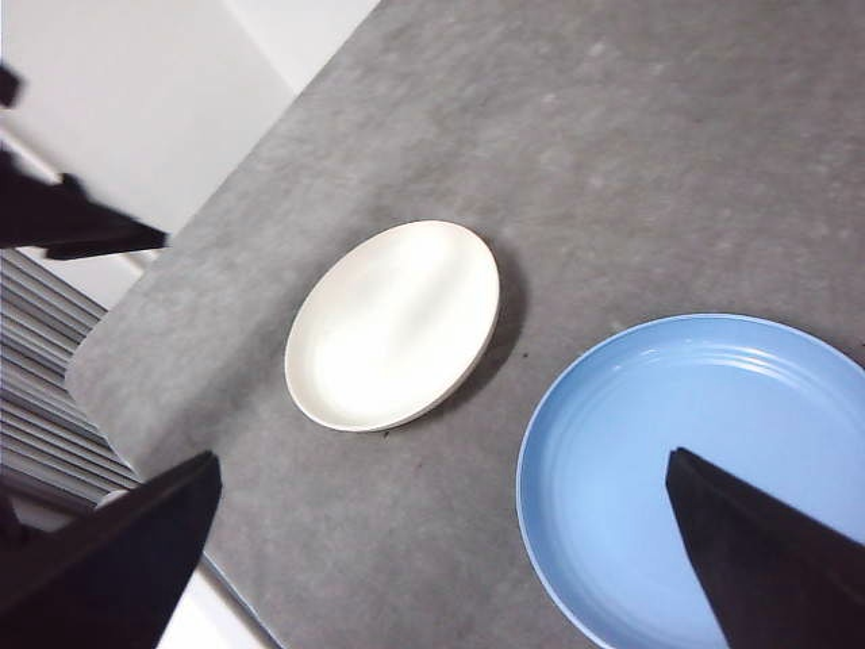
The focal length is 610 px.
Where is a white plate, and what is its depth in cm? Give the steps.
Pixel: (392, 325)
Edges: (302, 410), (487, 245)
Apparent size = sqrt((487 - 302)^2 + (410 - 245)^2) = 248 px
Actual size ≈ 19.5 cm
Distance from the camera = focal length * actual size / apparent size = 610 * 19.5 / 248 = 48.0 cm
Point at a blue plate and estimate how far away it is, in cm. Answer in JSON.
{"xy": [730, 419], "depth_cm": 34.9}
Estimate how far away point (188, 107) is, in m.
1.346
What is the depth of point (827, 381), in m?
0.327
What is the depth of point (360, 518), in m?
0.430
